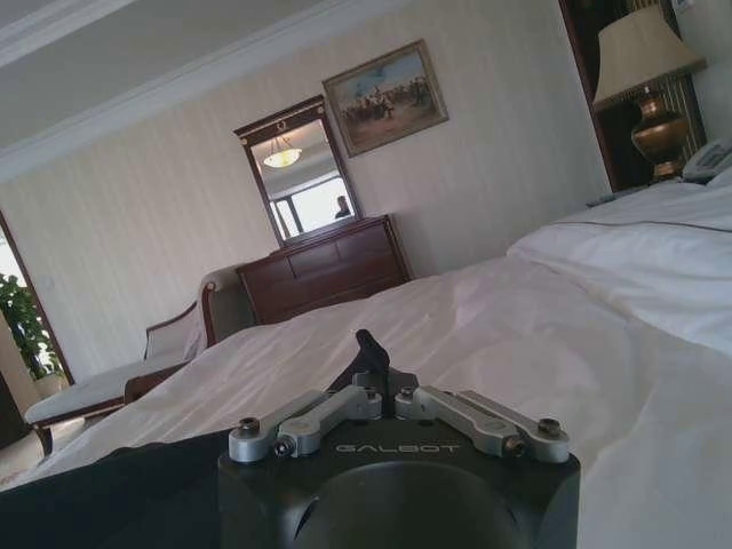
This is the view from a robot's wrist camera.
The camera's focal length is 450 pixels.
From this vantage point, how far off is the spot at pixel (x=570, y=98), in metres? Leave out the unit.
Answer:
3.166
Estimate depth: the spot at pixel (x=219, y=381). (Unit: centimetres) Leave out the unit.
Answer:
111.5
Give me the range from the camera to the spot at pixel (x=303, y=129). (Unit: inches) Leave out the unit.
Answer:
134.9
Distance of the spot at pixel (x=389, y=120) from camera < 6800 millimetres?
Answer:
Yes.
